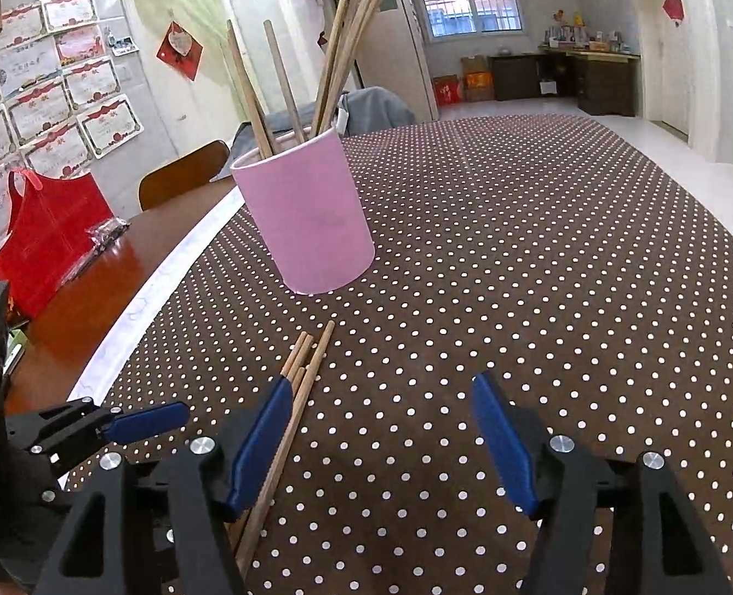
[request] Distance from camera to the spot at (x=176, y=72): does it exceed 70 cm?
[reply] Yep
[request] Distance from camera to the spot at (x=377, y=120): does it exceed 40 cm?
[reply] Yep
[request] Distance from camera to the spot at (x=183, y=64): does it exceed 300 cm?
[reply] Nope
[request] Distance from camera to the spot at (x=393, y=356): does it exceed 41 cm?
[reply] Nope
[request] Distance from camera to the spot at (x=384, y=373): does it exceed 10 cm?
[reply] Yep
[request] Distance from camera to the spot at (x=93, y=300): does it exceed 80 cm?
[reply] Nope
